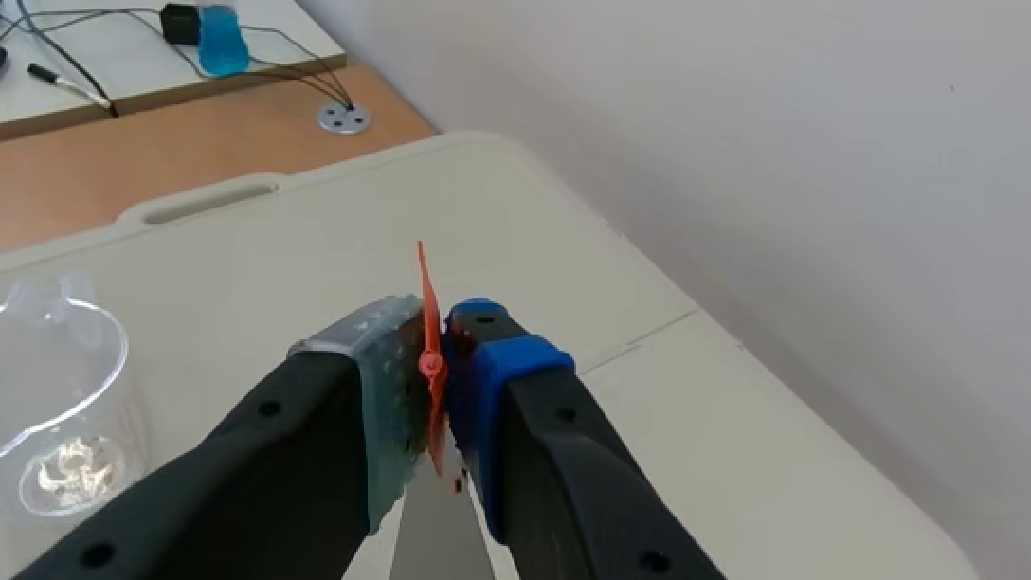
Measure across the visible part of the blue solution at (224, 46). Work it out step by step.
Real size ≈ 9.0 cm
Edge pixels: (224, 6), (224, 74)
Size in pixels = 74 − 6 = 68 px
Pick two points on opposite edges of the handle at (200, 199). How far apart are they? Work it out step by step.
Real size ≈ 12.5 cm
Edge pixels: (118, 223), (282, 176)
Size in pixels = √((282 − 118)² + (223 − 176)²) = 171 px
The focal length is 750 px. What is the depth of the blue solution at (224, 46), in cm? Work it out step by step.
Depth = focal length × real size ÷ size in pixels = 750 × 9.0 ÷ 68 = 99.3 cm
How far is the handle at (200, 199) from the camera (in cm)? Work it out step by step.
Depth = focal length × real size ÷ size in pixels = 750 × 12.5 ÷ 171 = 54.8 cm
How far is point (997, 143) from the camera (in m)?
0.486
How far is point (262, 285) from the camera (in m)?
0.515
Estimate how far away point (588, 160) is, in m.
0.816
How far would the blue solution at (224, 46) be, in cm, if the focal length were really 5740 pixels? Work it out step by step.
Depth = focal length × real size ÷ size in pixels = 5740 × 9.0 ÷ 68 = 759.7 cm
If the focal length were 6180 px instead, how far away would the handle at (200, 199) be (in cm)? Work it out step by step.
Depth = focal length × real size ÷ size in pixels = 6180 × 12.5 ÷ 171 = 451.8 cm
